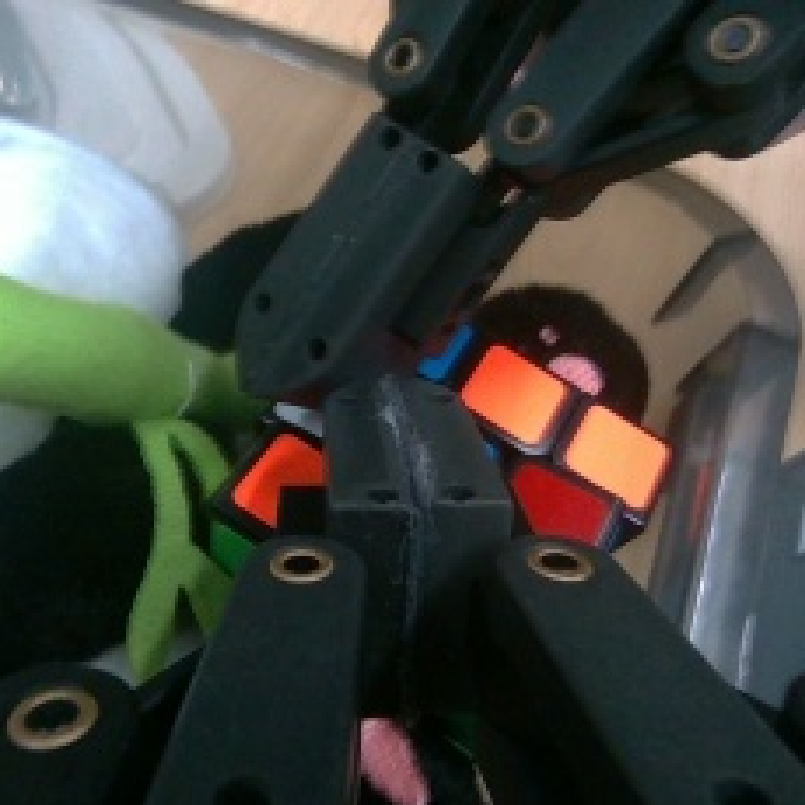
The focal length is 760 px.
From the middle of the image, which direction, right or left, should a sideways sweep go so that it meets the cube at (551, 421) on its way to the border?
Right
To tow the cube at (551, 421) toward the nearer side edge of the picture, do you pull it left?
No
